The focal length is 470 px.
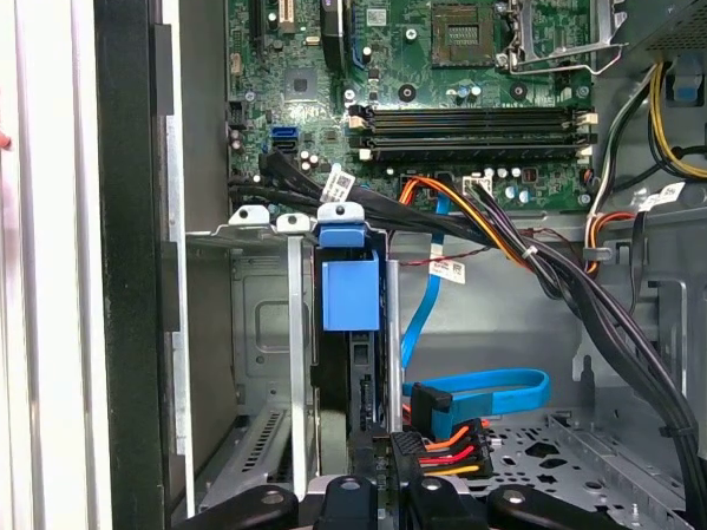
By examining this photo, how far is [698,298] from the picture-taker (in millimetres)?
222

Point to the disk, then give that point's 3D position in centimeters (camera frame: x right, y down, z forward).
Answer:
[352,294], at (0.0, 1.1, 17.6)

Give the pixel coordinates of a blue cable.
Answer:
[485, 392]

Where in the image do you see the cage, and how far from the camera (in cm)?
(267, 340), 32.9 cm

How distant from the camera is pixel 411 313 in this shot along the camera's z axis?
0.33 meters

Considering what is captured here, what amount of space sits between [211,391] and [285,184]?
0.404 ft

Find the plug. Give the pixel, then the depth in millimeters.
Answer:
[429, 414], 187 millimeters

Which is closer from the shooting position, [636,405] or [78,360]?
[636,405]

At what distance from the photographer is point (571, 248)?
32.2 centimetres

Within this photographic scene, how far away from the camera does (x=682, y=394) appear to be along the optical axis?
0.21 m

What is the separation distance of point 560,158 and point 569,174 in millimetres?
12

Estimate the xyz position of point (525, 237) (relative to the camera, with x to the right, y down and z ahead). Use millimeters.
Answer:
(98, -15, 267)

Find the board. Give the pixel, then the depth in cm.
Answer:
[450,56], 31.5 cm

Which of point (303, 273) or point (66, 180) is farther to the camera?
point (66, 180)

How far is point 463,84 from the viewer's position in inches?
12.45

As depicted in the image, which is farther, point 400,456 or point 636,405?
point 636,405

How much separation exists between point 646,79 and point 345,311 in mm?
273

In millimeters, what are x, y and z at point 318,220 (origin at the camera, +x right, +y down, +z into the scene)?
(-13, -16, 173)

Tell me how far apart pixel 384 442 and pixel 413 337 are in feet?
0.36

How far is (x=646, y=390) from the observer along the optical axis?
0.21 meters

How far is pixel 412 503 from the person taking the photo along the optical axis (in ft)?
0.35

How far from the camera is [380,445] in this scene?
156 mm
